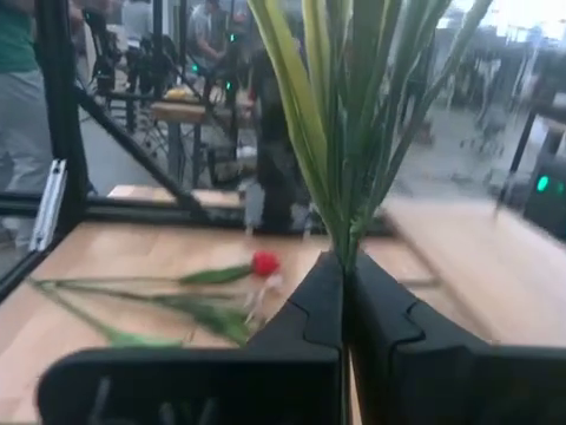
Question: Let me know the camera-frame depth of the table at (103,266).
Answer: 22.0 inches

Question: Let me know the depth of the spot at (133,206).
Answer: 28.1 inches

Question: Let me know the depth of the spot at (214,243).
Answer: 25.7 inches

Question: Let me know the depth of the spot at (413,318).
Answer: 2.6 inches

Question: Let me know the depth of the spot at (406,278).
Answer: 24.1 inches

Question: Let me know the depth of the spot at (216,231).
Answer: 27.3 inches

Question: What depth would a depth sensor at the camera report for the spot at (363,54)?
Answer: 3.4 inches

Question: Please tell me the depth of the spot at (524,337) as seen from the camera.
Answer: 10.3 inches

